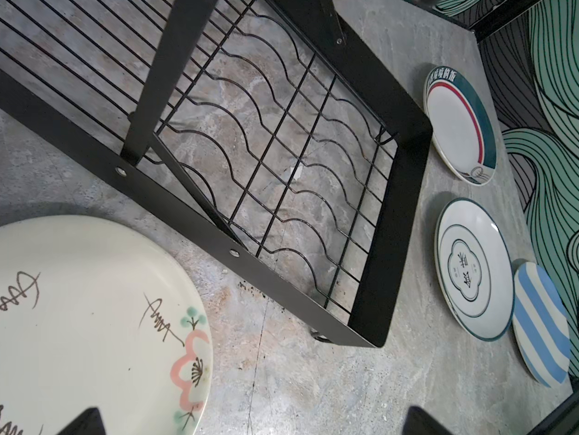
**Question:** How far apart are the tabletop at (295, 413) and the point at (55, 74) in real space, point to point? Reply in plain English.
**Answer:** Just about 0.349 m.

**Question:** what depth is the point at (55, 74) at
Reply in plain English.
**Answer:** I'd estimate 0.239 m.

**Question:** Give me the range from the camera to the tabletop at (295, 413). Reply in plain English.
**Answer:** Estimated at 0.290 m.

**Question:** which is deeper the point at (499, 398) or the point at (27, 156)
Reply in plain English.
**Answer:** The point at (499, 398).

